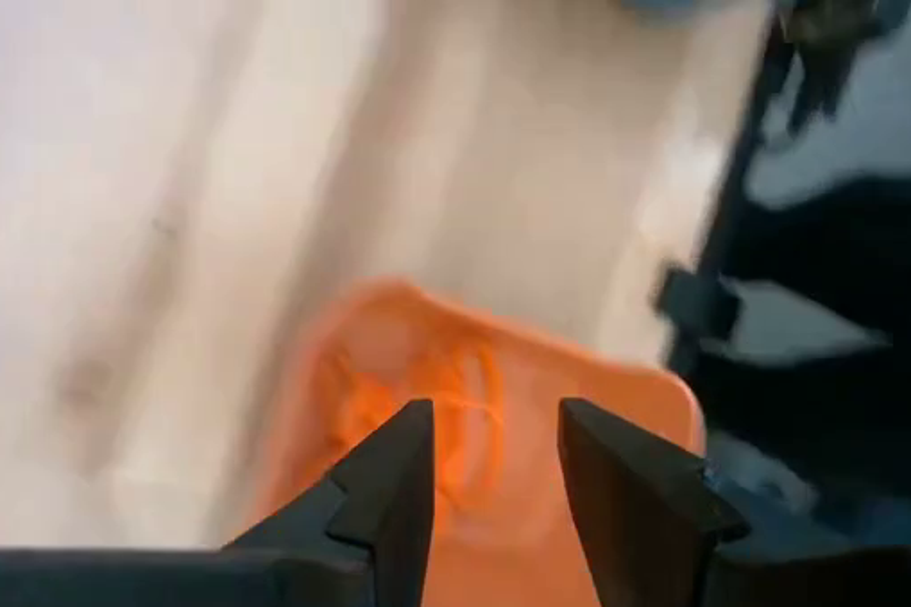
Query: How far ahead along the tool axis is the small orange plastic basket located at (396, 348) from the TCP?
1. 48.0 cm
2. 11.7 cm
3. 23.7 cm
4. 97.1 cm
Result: 2
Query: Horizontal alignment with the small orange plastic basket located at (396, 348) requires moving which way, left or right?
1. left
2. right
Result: 1
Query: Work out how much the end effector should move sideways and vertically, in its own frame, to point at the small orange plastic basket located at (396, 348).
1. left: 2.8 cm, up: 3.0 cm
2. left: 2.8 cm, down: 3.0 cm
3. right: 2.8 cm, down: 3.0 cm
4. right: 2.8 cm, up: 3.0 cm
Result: 2
